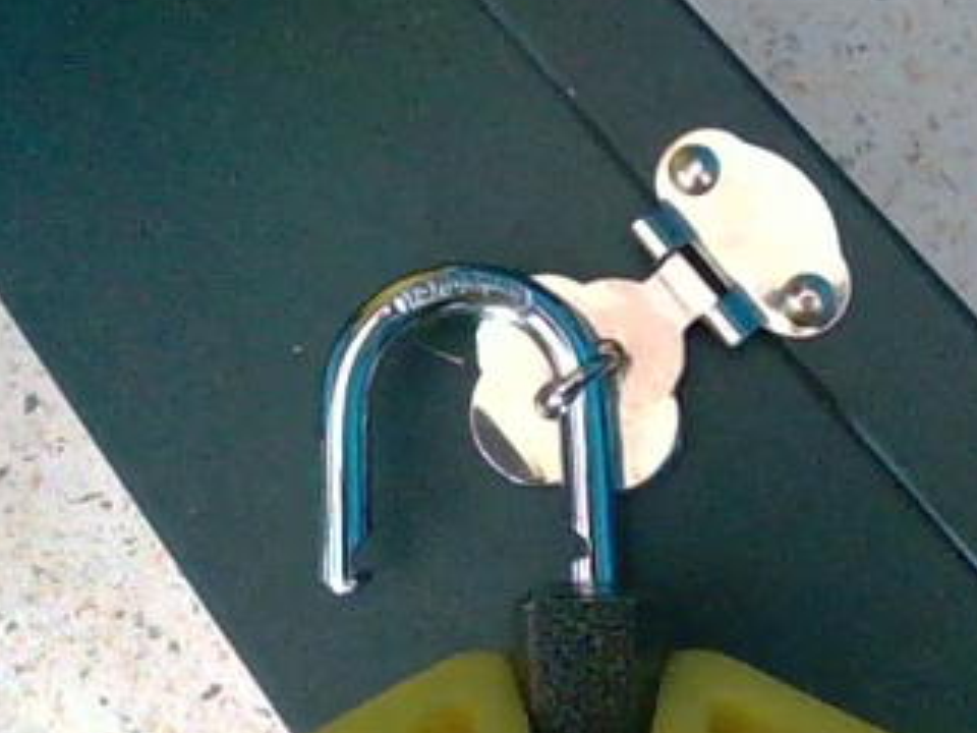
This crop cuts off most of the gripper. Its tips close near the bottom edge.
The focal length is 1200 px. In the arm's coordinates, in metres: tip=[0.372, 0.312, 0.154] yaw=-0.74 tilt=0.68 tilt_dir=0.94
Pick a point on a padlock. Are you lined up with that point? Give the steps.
Padlock: at (441, 285)
Spot straight below the gripper: (664, 614)
Offset right in the picture ~ -0.015 m
Offset up in the picture ~ 0.038 m
Picture right, in the arm's axes = (cos(yaw), sin(yaw)) = (cos(-0.74), sin(-0.74)) = (0.738, -0.674)
Picture up, in the arm's axes = (-sin(yaw), cos(yaw)) = (0.674, 0.738)
Move = offset right * picture right + offset up * picture up = -0.015 * (0.738, -0.674) + 0.038 * (0.674, 0.738) = (0.015, 0.038) m
Target = tip + move = (0.372, 0.312) + (0.015, 0.038) = (0.387, 0.350) m
Length of the move = sqrt(0.015**2 + 0.038**2) = 0.041 m
Lined up (within 0.02 m)? 0.041 >= 0.02, so no
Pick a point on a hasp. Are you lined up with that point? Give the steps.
Hasp: at (737, 245)
Spot straight below the gripper: (664, 614)
Offset right in the picture ~ 0.012 m
Offset up in the picture ~ 0.042 m
Picture right, in the arm's axes = (cos(yaw), sin(yaw)) = (cos(-0.74), sin(-0.74)) = (0.738, -0.674)
Picture up, in the arm's axes = (-sin(yaw), cos(yaw)) = (0.674, 0.738)
Move = offset right * picture right + offset up * picture up = 0.012 * (0.738, -0.674) + 0.042 * (0.674, 0.738) = (0.037, 0.023) m
Target = tip + move = (0.372, 0.312) + (0.037, 0.023) = (0.409, 0.335) m
Length of the move = sqrt(0.037**2 + 0.023**2) = 0.044 m
Lined up (within 0.02 m)? 0.044 >= 0.02, so no
